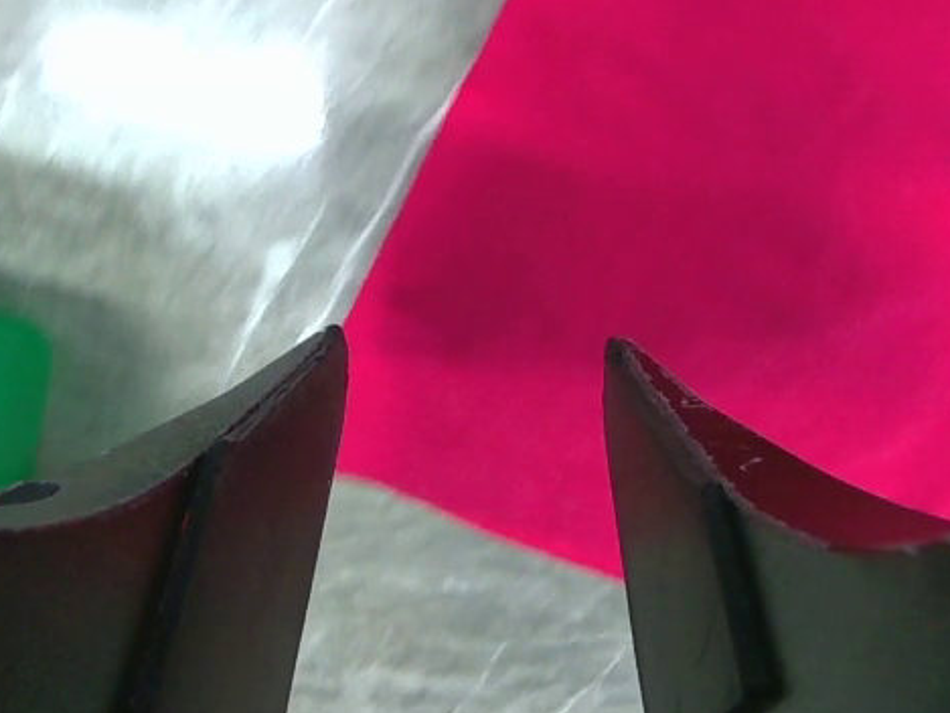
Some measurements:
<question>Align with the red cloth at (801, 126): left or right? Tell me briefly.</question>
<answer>Right!</answer>
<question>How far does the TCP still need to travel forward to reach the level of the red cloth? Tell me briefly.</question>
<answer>Something like 1.5 inches.</answer>
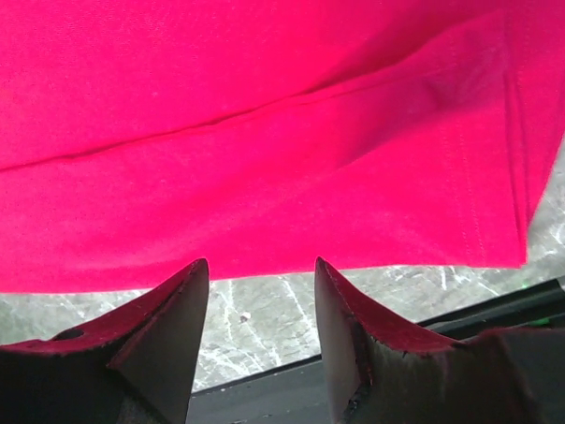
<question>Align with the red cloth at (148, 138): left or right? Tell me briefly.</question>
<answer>Left!</answer>
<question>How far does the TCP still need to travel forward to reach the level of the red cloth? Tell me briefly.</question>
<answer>Something like 2.9 inches.</answer>
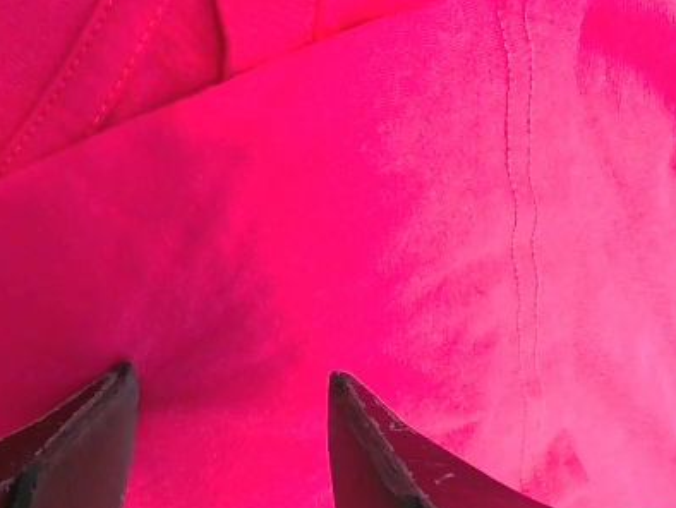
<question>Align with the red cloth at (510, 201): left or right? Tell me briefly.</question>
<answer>Right!</answer>
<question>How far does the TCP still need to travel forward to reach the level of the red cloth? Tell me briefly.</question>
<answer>Something like 2.1 inches.</answer>
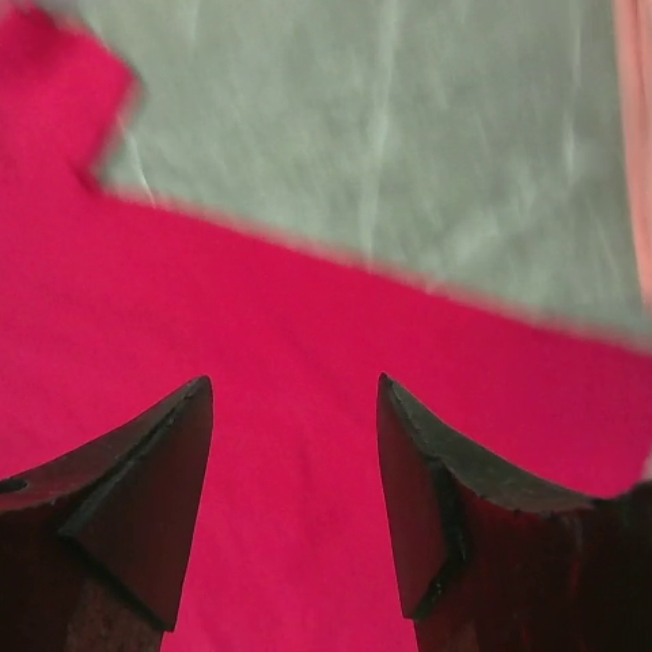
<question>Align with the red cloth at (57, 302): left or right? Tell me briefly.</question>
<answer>Left!</answer>
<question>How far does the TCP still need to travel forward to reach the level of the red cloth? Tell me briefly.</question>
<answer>Something like 7.8 inches.</answer>
